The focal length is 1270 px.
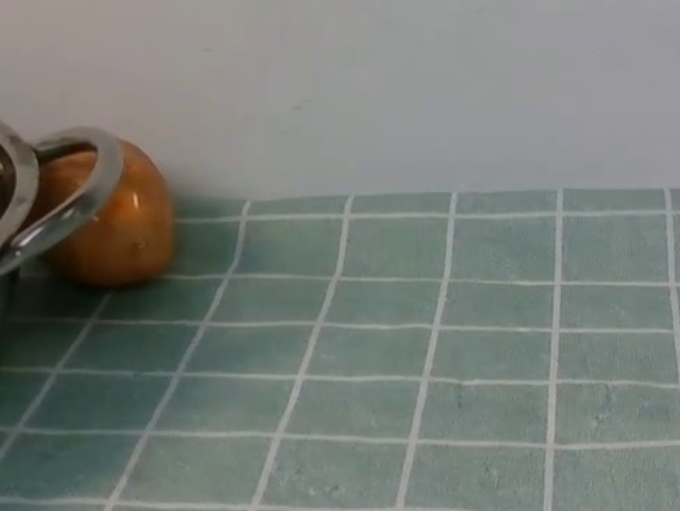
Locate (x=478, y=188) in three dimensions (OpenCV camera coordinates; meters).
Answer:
(0.065, -0.031, 0.593)

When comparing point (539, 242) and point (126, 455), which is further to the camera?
point (539, 242)

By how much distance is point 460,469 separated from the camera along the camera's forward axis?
0.414 metres

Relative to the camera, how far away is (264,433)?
444mm

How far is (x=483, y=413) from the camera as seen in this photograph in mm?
443

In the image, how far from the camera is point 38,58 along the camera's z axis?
0.601 m

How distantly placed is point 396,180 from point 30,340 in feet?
0.605

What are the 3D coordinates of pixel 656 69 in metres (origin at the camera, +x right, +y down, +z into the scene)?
(0.136, -0.080, 0.549)

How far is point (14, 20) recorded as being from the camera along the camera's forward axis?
59.4 cm

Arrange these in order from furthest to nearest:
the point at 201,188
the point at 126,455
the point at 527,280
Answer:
the point at 201,188 → the point at 527,280 → the point at 126,455

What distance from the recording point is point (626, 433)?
0.422 meters

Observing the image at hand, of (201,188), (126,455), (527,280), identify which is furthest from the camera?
(201,188)

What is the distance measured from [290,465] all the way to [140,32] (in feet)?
0.799

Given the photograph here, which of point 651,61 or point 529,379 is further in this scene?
point 651,61

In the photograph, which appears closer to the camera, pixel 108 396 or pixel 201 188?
pixel 108 396

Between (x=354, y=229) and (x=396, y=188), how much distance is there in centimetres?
3.6

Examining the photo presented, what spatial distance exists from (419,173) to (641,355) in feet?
0.546

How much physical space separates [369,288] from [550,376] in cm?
10.3

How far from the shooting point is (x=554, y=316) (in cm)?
49.9

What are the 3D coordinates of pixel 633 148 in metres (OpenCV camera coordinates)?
(0.131, -0.048, 0.569)

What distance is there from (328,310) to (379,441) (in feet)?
0.316

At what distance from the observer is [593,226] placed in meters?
0.555

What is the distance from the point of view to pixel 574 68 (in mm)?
556
